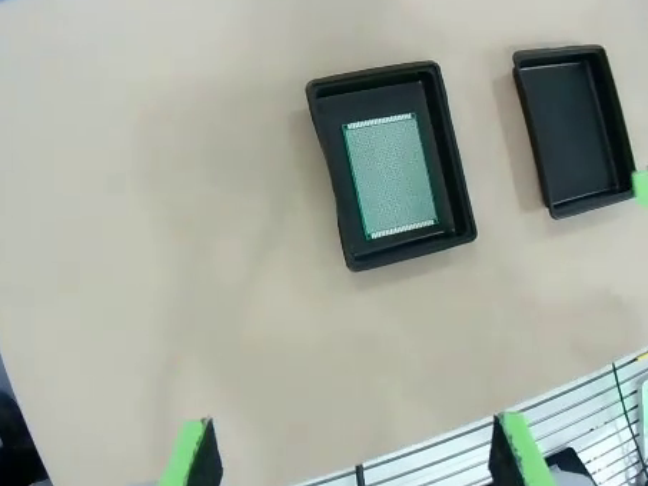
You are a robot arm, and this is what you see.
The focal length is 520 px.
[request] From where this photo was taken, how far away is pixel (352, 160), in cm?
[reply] 51.7 cm or so.
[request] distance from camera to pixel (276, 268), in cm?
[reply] Looks like 50.9 cm.
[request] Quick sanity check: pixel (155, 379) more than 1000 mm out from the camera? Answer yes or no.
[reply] No
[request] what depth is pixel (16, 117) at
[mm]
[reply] Roughly 462 mm.
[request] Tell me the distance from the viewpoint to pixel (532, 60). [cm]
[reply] Roughly 52.4 cm from the viewpoint.
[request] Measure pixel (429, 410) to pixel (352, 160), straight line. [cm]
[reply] It's about 28.3 cm.
